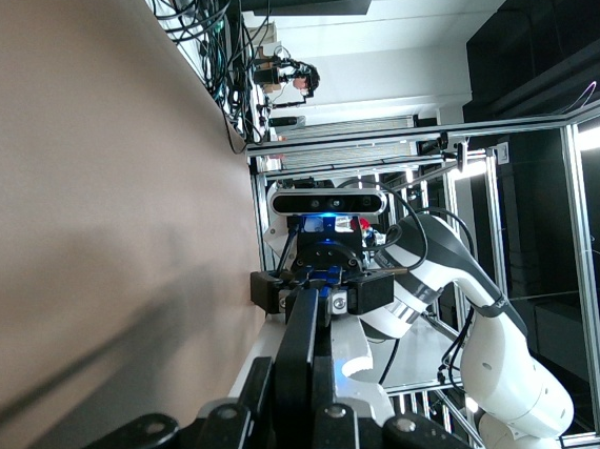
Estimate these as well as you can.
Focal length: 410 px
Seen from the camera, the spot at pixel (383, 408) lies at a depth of 6.9 in.
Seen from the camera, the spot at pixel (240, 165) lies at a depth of 48.5 in.
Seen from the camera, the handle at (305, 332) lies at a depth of 6.6 in.
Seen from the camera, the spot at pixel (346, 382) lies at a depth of 7.8 in.
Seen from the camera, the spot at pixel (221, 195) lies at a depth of 34.2 in.
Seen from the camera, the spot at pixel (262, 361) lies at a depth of 6.2 in.
